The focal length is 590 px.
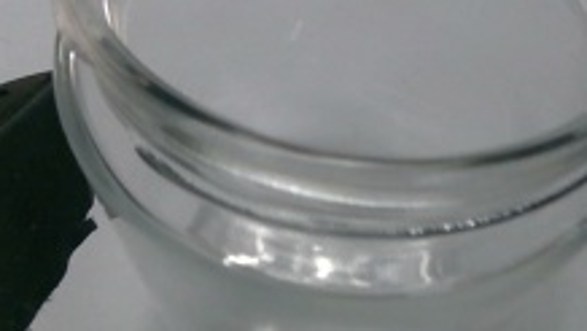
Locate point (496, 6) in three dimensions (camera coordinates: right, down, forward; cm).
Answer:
(7.4, -5.8, 20.5)

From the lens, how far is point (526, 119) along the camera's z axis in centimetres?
18.1

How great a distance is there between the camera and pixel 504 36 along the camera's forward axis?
19.9 centimetres

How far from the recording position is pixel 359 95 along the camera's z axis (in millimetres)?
186

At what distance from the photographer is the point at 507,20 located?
20.2 centimetres

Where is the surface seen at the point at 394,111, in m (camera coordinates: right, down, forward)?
(0.032, -0.017, 0.183)

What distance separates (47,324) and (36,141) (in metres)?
0.089

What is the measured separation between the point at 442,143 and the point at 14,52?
14.3 centimetres

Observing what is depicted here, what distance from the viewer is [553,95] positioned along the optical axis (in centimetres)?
18.6

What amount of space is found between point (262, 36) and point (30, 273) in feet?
0.433

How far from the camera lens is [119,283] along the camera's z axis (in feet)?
0.514

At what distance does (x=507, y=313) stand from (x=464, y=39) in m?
0.096

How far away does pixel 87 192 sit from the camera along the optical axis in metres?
0.086

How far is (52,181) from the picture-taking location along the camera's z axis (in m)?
0.080

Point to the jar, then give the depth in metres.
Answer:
(367,135), 0.177 metres
